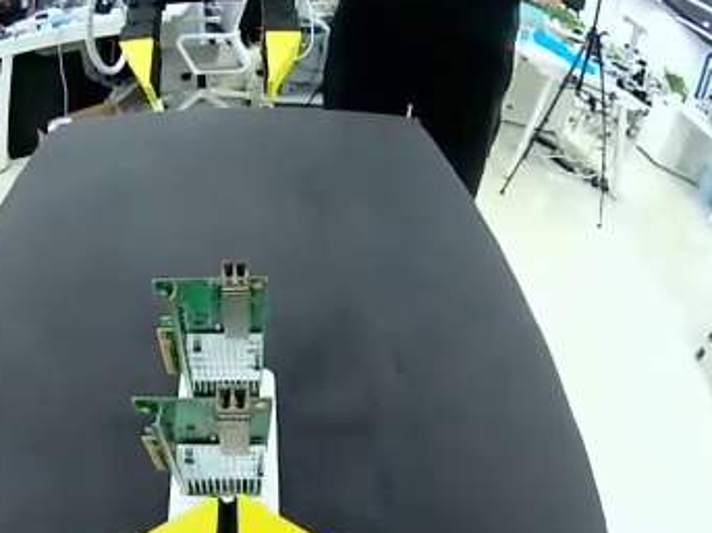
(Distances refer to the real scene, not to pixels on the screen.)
Input: Between pixel <1, 473> and pixel <138, 241>, how far is it?
Output: 29.3cm
Input: how far apart pixel <318, 67> and pixel <503, 52>
Output: 181.3cm
Input: From this vantage point, how far off is pixel <138, 241>?
Output: 45.0cm
Input: What is the range offset of pixel <503, 52> behind pixel <493, 251>?
Output: 32.3cm
